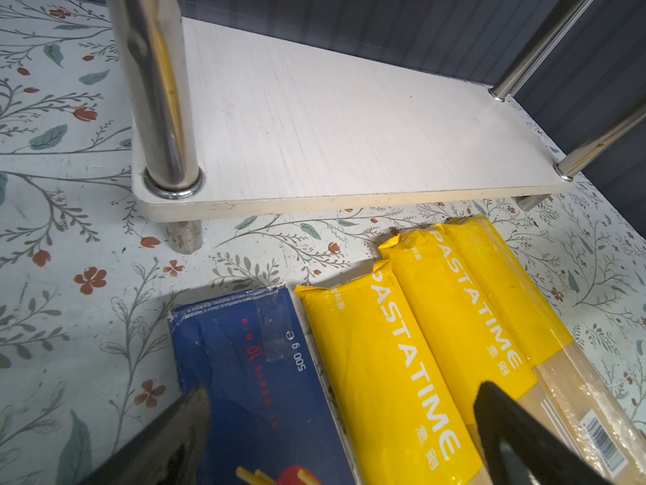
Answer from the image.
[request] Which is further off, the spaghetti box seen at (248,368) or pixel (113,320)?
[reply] pixel (113,320)
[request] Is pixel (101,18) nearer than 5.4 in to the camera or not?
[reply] No
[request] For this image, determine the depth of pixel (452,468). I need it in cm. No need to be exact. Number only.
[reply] 16
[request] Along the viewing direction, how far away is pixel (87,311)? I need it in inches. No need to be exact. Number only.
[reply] 7
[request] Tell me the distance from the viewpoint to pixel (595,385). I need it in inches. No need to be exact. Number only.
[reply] 9
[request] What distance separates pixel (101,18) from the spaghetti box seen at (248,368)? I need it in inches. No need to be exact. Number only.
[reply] 16
